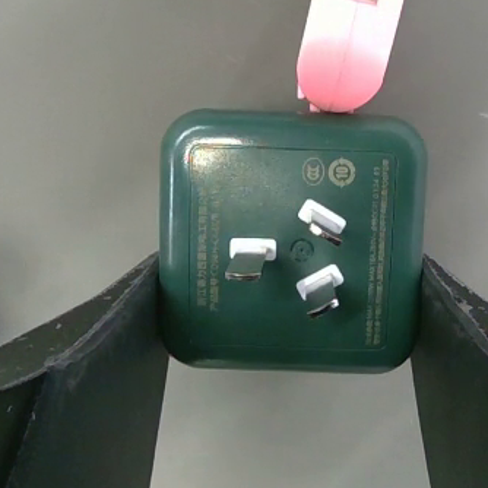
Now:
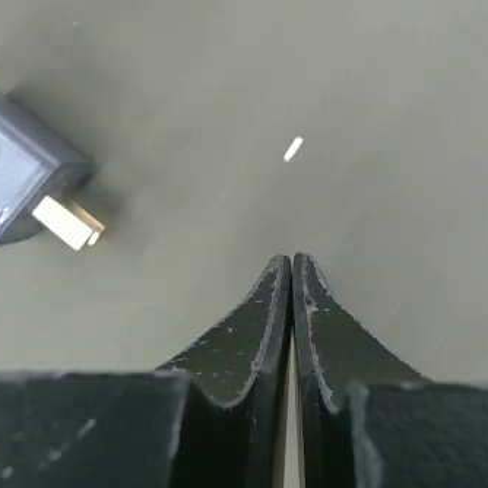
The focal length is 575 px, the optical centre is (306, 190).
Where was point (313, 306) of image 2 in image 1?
on the gripper
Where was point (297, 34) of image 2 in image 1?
hidden
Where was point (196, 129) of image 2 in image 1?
hidden
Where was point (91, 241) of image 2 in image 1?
out of view
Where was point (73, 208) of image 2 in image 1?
out of view
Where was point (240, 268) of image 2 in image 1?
hidden
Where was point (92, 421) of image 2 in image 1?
on the gripper
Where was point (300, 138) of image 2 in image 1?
hidden
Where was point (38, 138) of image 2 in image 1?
out of view
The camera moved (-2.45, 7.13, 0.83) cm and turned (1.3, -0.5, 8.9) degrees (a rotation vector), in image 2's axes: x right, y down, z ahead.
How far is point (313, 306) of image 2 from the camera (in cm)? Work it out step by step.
In image 1: it moves with the camera, so can't triangulate
Depth: about 10.5 cm
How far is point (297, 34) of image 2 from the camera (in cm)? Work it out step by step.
In image 1: hidden, so can't triangulate
Depth: about 17.2 cm
